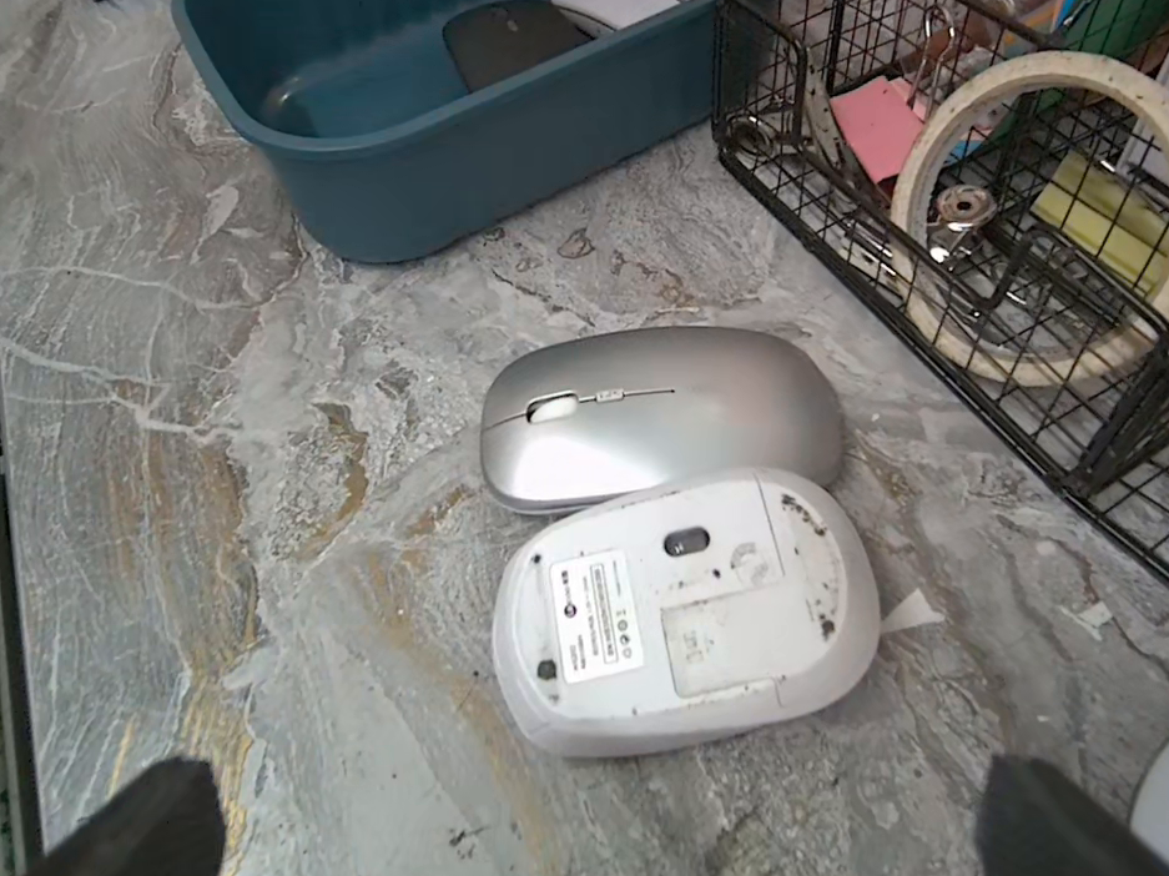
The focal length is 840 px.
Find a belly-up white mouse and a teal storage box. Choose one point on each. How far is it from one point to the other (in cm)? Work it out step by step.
Belly-up white mouse: pixel (691, 608), depth ≈ 20.9 cm
Teal storage box: pixel (317, 10), depth ≈ 38.5 cm
Difference in the image plane ≈ 25.3 cm
Depth difference = 38.5 − 20.9 = 17.6 cm
Total distance = √(difference in the image plane² + depth difference²) = √(25.3² + 17.6²) = 30.8 cm
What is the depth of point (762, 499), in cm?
22.1
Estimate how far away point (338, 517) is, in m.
0.265
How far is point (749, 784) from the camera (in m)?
0.211
